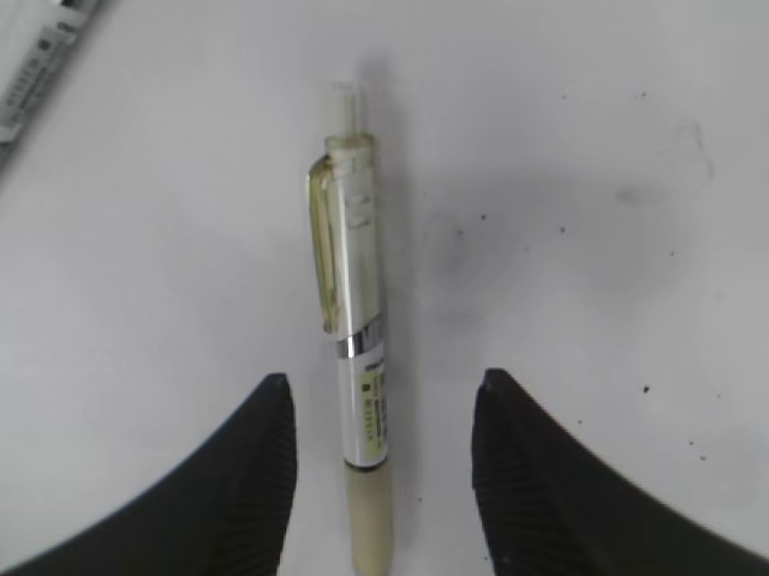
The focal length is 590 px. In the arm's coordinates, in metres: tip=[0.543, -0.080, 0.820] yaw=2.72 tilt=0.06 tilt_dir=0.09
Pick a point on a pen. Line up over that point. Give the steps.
Pen: pixel (340, 180)
Spot straight below the gripper: (384, 330)
Offset right in the picture ≈ -0.010 m
Offset up in the picture ≈ 0.036 m
Picture right, in the arm's axes = (cos(yaw), sin(yaw)) = (cos(2.72), sin(2.72)) = (-0.912, 0.409)
Picture up, in the arm's axes = (-sin(yaw), cos(yaw)) = (-0.409, -0.912)
Move = offset right * picture right + offset up * picture up = -0.010 * (-0.912, 0.409) + 0.036 * (-0.409, -0.912) = (-0.006, -0.037) m
Target = tip + move = (0.543, -0.080) + (-0.006, -0.037) = (0.537, -0.117) m
Distance to move = sqrt((-0.006)^2 + (-0.037)^2) = 0.037 m
Already lined up (within 0.02 m)? 0.037 >= 0.02, so no
